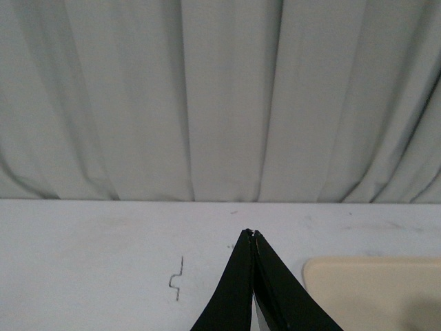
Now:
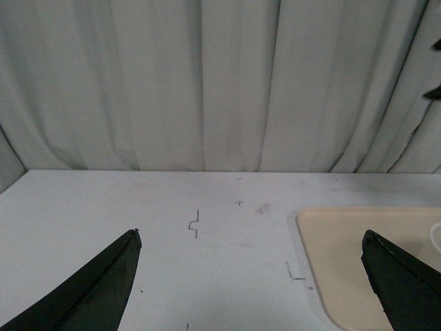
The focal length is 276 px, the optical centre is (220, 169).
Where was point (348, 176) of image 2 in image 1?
[364, 208]
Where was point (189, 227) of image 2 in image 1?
[170, 284]
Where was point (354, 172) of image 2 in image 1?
[371, 201]
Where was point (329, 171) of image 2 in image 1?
[342, 201]
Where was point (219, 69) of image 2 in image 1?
[206, 86]
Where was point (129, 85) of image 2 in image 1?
[95, 107]
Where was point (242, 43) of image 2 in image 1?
[233, 54]
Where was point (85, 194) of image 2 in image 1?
[50, 233]
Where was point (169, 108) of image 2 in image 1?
[146, 133]
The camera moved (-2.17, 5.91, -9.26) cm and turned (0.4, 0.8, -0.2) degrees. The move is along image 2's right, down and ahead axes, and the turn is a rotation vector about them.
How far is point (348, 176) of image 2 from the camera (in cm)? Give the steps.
Same point in image 1: (364, 208)
Lens distortion: small
Corrected for the turn = (364, 208) rotated by (-0.4, -0.8, 0.2) degrees = (359, 210)
Parallax in y = 210 - 176 = 34 px
Pixels from centre = 210 - 169 = 41 px
Depth = (focal length * move down - pixels from centre * move ahead) / parallax = (276 * 5.91 - 41 * (-9.26)) / 34 = (1631.16 - (-379.66)) / 34 = 2010.82 / 34 = 59.1 cm
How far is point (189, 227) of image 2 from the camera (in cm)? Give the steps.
Same point in image 1: (170, 284)
Lens distortion: small
Corrected for the turn = (170, 284) rotated by (-0.4, -0.8, 0.2) degrees = (165, 286)
Parallax in y = 286 - 227 = 59 px
Pixels from centre = 286 - 169 = 117 px
Depth = (focal length * move down - pixels from centre * move ahead) / parallax = (276 * 5.91 - 117 * (-9.26)) / 59 = (1631.16 - (-1083.42)) / 59 = 2714.58 / 59 = 46.0 cm
